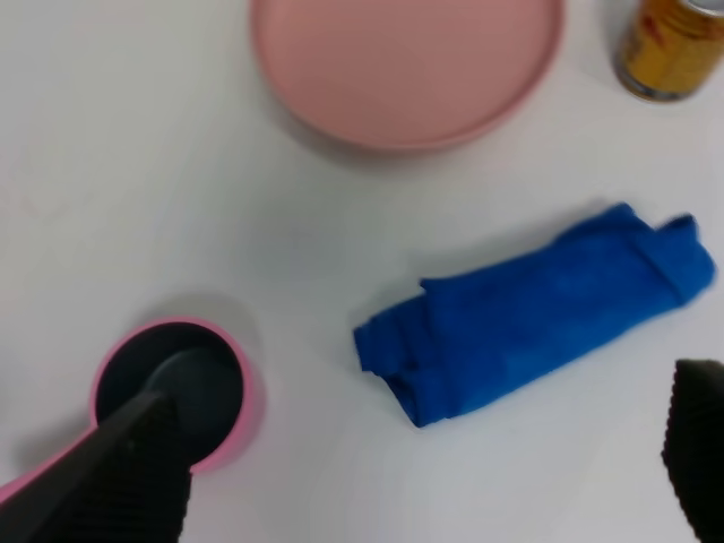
What depth does the camera see the blue cloth at column 532, row 322 at?
A) 0.365 m
B) 0.705 m
A) 0.365 m
The surface at column 329, row 501 and the surface at column 296, row 50: which one is nearer to the camera?
A) the surface at column 329, row 501
B) the surface at column 296, row 50
A) the surface at column 329, row 501
What's the distance between the blue cloth at column 532, row 322 and the surface at column 450, row 371?
A) 0.051 m
B) 0.108 m
A) 0.051 m
Next, the distance between the surface at column 144, row 119 and the surface at column 632, row 474.
A) 0.394 m
B) 0.150 m
C) 0.243 m
A) 0.394 m
The surface at column 450, row 371 is how far from the camera?
A) 0.172 m
B) 0.365 m
B) 0.365 m
So how far away from us is the surface at column 251, row 20 in this picture?
A) 0.918 m
B) 1.738 m
C) 0.485 m
D) 0.256 m
C) 0.485 m
From this vantage point, how far off is the surface at column 293, row 31?
A) 0.502 m
B) 0.930 m
A) 0.502 m
Q: distance between the surface at column 251, row 20 and the surface at column 293, row 31?
A) 0.054 m
B) 0.150 m
C) 0.090 m
D) 0.033 m
D) 0.033 m
